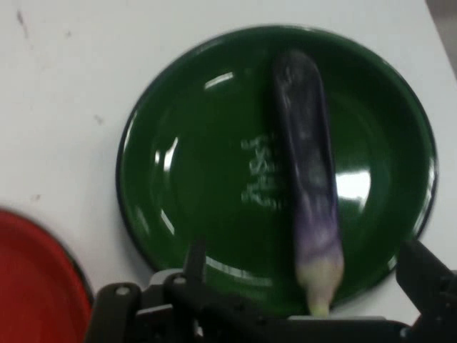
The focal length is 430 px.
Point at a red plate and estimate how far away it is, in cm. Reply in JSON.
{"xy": [45, 296], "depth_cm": 30.5}
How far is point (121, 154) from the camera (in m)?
0.31
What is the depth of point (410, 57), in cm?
35.3
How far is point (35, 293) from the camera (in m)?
0.31
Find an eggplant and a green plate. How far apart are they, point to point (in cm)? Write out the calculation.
Eggplant: at (297, 80), depth ≈ 32.6 cm
Green plate: at (201, 161), depth ≈ 33.5 cm
Gap across the image ≈ 9.5 cm
Depth gap = 33.5 - 32.6 = 0.9 cm
Total distance = √(gap across the image² + depth gap²) = √(9.5² + 0.9²) = 9.5 cm
